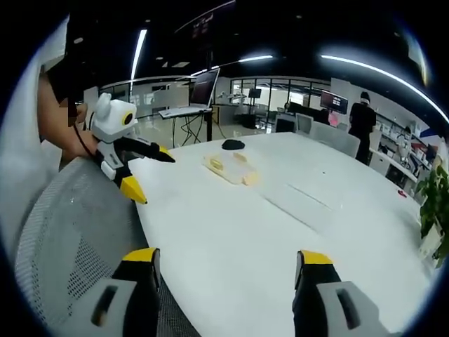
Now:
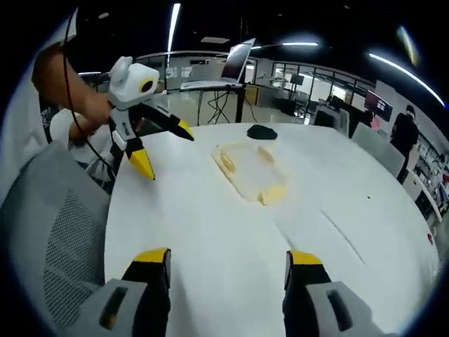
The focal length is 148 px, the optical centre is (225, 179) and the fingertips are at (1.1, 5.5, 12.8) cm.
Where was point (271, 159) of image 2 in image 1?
[244, 159]
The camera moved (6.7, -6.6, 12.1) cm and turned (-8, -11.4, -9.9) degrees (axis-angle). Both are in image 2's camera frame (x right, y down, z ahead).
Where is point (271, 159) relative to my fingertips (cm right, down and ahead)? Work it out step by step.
Same point in image 1: (244, 159)
Lens distortion: small
With the camera's turn undone = (244, 159) rotated by (8, 11.4, 9.9) degrees = (281, 142)
Disparity in y = 142 − 159 = -17 px
Pixels from centre = 142 − 179 = -37 px
Depth = (focal length × move down − pixels from centre × move ahead) / disparity = (148 × (-6.6) − (-37) × 12.1) / (-17) = (-976.8 − (-447.7)) / (-17) = -529.1 / (-17) = 31.1 cm
Right of the camera ≈ 9.9 cm
Down from the camera ≈ -4.3 cm
From the fingertips = (right, down, depth) − fingertips = (9.9, -4.3, 31.1) − (1.1, 5.5, 12.8) = (8.8, -9.8, 18.3) cm
Would closing now pinch that exact spot? no
